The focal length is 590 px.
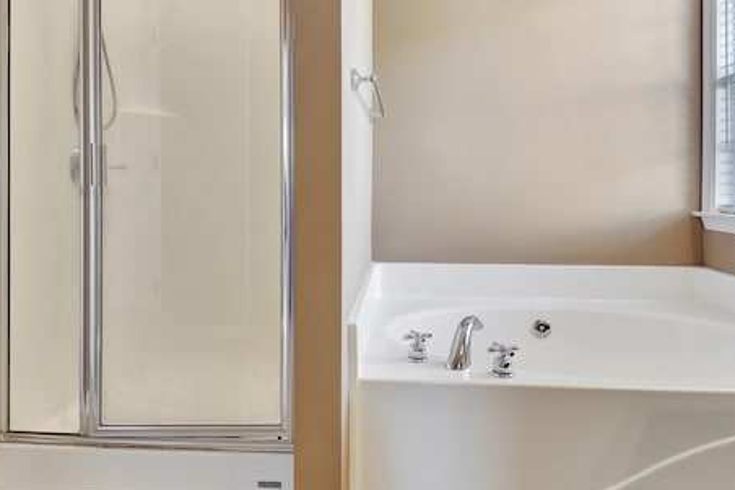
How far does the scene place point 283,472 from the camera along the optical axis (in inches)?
73.8

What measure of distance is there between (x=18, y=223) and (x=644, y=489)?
206 centimetres

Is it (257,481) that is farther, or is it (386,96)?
(386,96)

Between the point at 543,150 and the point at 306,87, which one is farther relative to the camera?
the point at 543,150

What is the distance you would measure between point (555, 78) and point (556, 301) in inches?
38.2

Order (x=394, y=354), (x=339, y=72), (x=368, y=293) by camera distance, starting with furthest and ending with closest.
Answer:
1. (x=368, y=293)
2. (x=394, y=354)
3. (x=339, y=72)

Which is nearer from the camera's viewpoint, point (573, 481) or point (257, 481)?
point (573, 481)

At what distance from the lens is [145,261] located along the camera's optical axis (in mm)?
2103

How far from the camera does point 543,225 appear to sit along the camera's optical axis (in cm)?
261

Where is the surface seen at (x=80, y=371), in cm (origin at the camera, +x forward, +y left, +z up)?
(199, 96, -42)

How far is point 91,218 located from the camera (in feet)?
6.44

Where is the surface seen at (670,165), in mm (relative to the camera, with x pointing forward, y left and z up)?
(2541, -1318, 348)

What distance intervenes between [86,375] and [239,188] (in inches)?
31.5

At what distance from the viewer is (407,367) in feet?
5.64

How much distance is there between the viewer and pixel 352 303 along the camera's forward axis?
1.77 m

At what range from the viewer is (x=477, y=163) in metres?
2.61

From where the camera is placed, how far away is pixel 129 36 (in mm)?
2008

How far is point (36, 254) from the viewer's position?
2023 millimetres

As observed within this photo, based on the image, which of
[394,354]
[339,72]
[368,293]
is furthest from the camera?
[368,293]

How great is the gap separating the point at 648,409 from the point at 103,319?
1689 mm

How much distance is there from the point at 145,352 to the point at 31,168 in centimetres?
74

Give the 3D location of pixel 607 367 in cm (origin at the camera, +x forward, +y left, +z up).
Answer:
(240, -97, -49)

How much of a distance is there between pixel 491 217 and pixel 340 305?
1300 mm
